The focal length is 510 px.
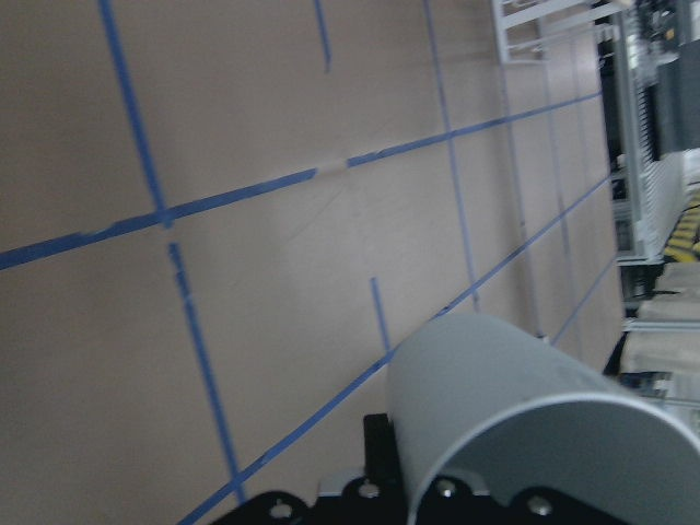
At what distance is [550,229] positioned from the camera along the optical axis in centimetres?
110.8

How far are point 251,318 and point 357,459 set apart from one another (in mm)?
226

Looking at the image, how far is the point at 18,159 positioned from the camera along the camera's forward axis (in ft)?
1.079

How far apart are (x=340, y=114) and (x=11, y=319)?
15.22 inches

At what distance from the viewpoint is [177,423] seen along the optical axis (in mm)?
408

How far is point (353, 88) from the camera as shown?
60.0 centimetres

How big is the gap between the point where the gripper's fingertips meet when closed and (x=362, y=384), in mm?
438

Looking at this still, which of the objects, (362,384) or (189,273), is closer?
(189,273)

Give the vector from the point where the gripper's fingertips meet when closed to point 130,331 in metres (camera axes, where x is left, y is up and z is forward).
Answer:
(0.181, 0.005, 0.221)

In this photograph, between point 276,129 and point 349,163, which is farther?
point 349,163

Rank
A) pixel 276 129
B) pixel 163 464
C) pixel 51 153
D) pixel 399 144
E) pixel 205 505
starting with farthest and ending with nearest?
pixel 399 144 > pixel 276 129 > pixel 205 505 > pixel 163 464 > pixel 51 153

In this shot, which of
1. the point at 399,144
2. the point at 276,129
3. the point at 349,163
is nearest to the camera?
the point at 276,129

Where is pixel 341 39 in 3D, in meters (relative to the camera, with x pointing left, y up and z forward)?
(0.015, 0.257, 0.586)

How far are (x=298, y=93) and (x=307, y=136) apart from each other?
0.146ft

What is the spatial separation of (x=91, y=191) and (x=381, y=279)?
35.1 cm

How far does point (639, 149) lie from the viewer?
6.306ft

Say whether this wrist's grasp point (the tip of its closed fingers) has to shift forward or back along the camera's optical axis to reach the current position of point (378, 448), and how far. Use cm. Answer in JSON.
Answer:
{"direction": "back", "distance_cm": 2.5}

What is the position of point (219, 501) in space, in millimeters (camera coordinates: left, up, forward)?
(117, -206, 434)

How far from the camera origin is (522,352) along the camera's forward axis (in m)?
0.143

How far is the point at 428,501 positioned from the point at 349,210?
1.600ft

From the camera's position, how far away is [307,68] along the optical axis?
54.2cm

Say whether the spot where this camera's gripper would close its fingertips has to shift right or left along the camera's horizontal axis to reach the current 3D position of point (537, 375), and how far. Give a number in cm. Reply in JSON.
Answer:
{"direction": "right", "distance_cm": 3.4}

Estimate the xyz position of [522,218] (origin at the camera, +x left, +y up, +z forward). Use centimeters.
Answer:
(-32.5, 8.5, 98.4)

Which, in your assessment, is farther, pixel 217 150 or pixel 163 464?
pixel 217 150

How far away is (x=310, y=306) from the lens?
528 mm

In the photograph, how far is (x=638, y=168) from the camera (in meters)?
1.934

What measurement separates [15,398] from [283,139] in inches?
12.54
